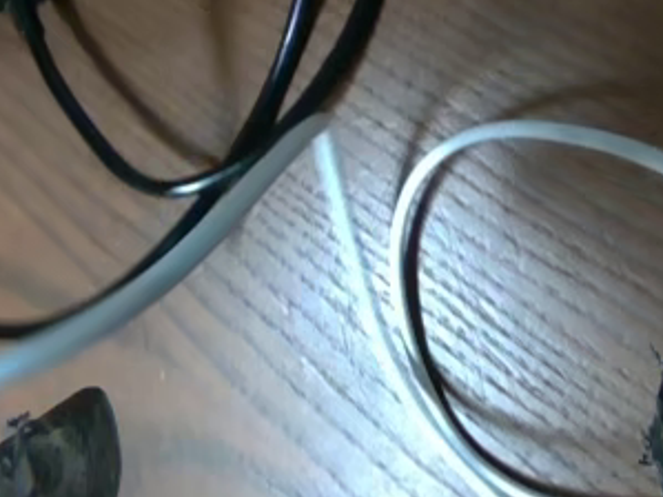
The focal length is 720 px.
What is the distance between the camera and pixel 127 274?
0.197 metres

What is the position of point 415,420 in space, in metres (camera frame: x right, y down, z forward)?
(0.019, 0.039, 0.167)

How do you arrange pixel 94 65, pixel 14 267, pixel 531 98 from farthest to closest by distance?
pixel 14 267 → pixel 94 65 → pixel 531 98

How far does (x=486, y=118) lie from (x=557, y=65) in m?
0.017

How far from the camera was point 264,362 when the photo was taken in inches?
7.20

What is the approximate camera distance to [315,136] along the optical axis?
161mm

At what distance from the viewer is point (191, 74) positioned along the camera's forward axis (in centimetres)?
17.2

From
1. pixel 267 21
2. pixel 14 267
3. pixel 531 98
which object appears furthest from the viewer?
pixel 14 267

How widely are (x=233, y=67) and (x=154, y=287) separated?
0.063 meters

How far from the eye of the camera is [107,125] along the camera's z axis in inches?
7.41

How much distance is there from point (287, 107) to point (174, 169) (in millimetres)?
37

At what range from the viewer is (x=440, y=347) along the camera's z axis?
0.524 ft

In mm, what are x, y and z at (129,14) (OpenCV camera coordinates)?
(-50, -58, 177)

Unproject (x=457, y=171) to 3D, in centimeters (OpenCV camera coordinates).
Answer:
(2.6, -1.6, 14.8)

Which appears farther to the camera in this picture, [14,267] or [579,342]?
[14,267]

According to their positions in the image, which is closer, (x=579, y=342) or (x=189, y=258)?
(x=579, y=342)

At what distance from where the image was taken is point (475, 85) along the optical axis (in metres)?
0.142

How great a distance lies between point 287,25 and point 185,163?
0.045 m

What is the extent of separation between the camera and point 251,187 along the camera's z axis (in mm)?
172

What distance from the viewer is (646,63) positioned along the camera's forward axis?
12.7cm

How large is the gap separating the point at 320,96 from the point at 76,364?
0.113 meters

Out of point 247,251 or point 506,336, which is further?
point 247,251

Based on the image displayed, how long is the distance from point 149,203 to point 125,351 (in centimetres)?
4.5
